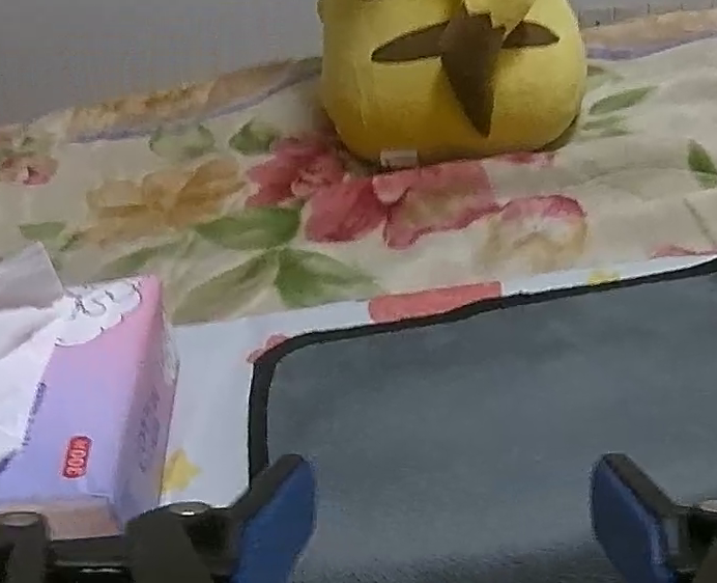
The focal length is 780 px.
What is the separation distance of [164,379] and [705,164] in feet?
1.544

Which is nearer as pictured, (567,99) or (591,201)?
(591,201)

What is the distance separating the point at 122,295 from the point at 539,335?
21.2 centimetres

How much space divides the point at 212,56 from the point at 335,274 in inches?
47.95

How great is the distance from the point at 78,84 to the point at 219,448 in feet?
4.756

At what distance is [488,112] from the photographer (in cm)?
59.8

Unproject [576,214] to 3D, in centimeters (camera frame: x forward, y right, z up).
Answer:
(55.3, 16.1, 5.7)

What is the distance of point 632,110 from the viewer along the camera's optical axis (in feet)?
2.297

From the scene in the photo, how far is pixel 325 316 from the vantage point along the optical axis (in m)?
0.439

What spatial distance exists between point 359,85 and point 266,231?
0.145 metres

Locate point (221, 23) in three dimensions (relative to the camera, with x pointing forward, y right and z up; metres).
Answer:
(1.557, -0.302, 0.565)

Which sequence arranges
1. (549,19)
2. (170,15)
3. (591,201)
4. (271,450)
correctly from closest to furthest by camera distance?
(271,450) → (591,201) → (549,19) → (170,15)

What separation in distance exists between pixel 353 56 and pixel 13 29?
122.3 centimetres

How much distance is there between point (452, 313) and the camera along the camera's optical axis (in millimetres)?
412

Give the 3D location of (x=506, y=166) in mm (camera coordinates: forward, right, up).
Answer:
(611, 118, 101)

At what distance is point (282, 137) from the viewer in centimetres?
73.3

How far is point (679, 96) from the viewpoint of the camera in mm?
717

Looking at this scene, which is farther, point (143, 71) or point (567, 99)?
point (143, 71)

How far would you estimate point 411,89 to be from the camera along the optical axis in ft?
1.958

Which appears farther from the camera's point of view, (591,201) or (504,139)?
(504,139)

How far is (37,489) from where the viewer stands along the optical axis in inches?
10.42

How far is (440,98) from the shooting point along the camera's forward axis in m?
0.594

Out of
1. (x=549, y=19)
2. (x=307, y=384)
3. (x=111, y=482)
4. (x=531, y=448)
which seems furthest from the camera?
(x=549, y=19)
